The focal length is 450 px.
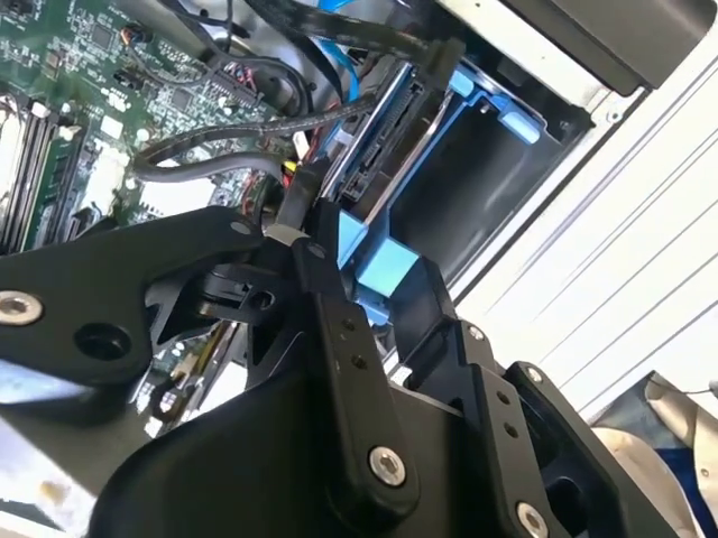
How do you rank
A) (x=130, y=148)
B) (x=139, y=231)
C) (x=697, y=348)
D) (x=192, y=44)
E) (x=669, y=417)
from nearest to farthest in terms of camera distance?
(x=139, y=231) → (x=192, y=44) → (x=130, y=148) → (x=697, y=348) → (x=669, y=417)

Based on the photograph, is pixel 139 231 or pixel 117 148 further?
pixel 117 148

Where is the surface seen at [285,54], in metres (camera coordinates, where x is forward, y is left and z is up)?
(0.294, 0.048, 0.142)

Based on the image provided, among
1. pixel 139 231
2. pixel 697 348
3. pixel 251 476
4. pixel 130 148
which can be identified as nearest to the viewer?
pixel 251 476

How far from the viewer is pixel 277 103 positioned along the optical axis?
308mm

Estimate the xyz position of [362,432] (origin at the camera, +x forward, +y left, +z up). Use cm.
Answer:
(6.8, -0.1, -2.5)

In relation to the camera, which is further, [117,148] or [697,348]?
[697,348]

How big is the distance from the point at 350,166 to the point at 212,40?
6.67 inches

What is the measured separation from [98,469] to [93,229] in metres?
0.298

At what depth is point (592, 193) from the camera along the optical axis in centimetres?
33.6

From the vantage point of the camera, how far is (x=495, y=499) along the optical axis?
2.78 inches

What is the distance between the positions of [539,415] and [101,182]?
1.144 feet

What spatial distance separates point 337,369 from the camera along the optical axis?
7.8 cm

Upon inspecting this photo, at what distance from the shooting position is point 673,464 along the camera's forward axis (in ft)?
2.128

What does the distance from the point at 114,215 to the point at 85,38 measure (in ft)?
0.414

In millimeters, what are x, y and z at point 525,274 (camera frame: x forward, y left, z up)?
(376, -143, -6)

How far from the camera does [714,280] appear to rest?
364 millimetres

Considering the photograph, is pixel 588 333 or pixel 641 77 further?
pixel 588 333

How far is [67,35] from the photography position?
291 mm

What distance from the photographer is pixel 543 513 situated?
7.1 centimetres

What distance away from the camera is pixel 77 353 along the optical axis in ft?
0.202

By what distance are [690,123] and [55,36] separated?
43.5cm

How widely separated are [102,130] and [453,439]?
0.336 meters
